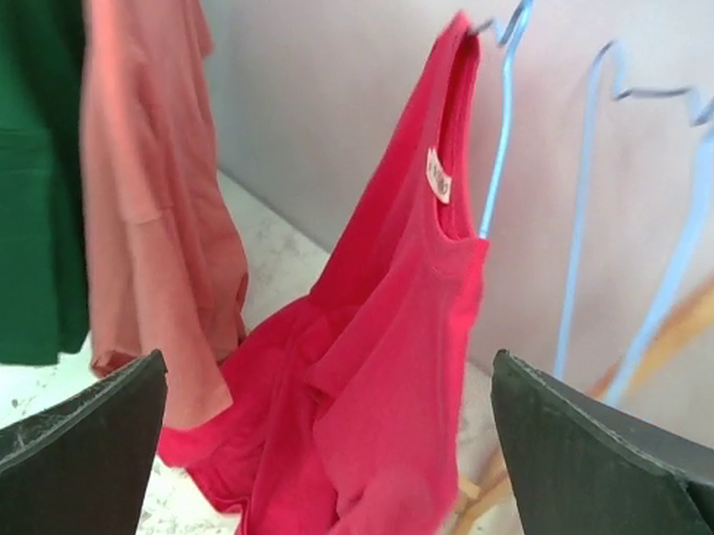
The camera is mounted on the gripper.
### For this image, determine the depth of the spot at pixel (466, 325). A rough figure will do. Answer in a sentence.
The spot at pixel (466, 325) sits 11 inches from the camera.

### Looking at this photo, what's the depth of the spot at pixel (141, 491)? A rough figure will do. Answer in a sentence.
Seen from the camera, the spot at pixel (141, 491) lies at a depth of 5 inches.

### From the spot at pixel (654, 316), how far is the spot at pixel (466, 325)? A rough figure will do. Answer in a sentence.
The spot at pixel (654, 316) and the spot at pixel (466, 325) sit about 14 inches from each other.

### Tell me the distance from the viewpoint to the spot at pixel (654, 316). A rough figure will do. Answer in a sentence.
The distance from the camera to the spot at pixel (654, 316) is 22 inches.

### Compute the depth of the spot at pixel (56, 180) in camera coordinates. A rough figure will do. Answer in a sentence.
The photo places the spot at pixel (56, 180) at a depth of 15 inches.

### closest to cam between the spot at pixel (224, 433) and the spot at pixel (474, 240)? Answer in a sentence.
Of the spot at pixel (224, 433) and the spot at pixel (474, 240), nearest the camera position is the spot at pixel (474, 240).

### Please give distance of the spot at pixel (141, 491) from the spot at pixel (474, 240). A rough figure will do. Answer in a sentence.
The segment joining the spot at pixel (141, 491) and the spot at pixel (474, 240) has a length of 7 inches.

